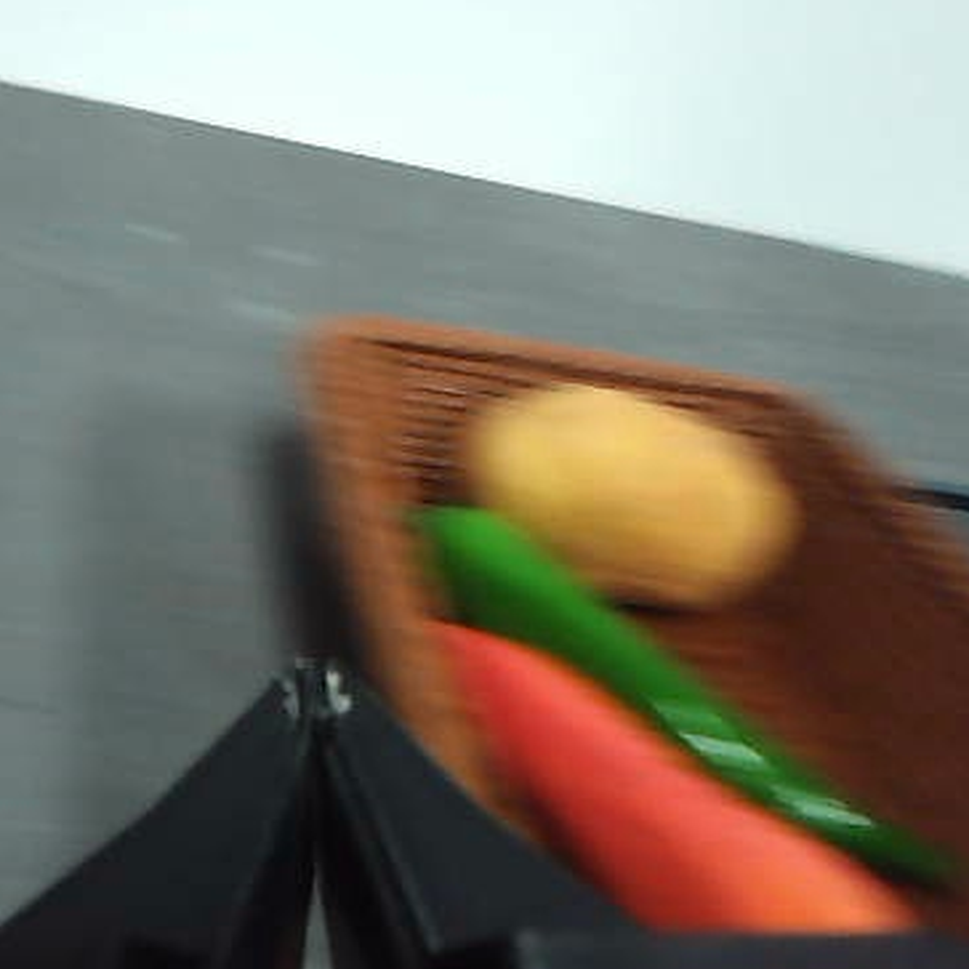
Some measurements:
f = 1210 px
Question: On which side of the red-orange carrot, right or left as the camera sees it, should a brace go so it doesn't tip when the gripper pushes it sideways?
Answer: right

Question: In a list sorted by increasing x-coordinate, would an object exactly at the image centre come after or before the red-orange carrot?
Answer: before

